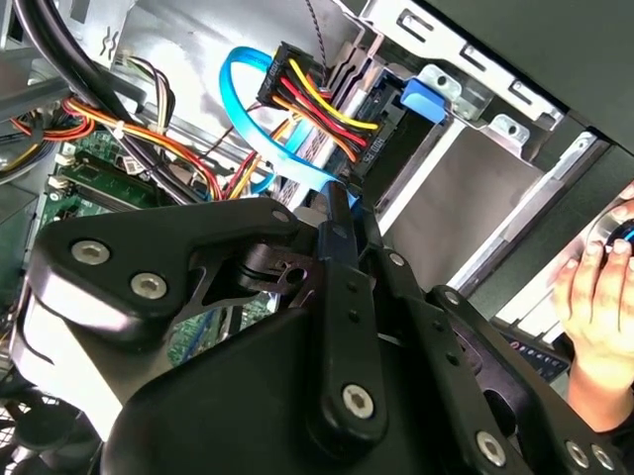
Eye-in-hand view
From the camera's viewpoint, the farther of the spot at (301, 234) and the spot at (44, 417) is the spot at (44, 417).
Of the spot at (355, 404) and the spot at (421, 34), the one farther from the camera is the spot at (421, 34).
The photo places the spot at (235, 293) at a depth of 111 mm.
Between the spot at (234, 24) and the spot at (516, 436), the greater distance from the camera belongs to the spot at (234, 24).
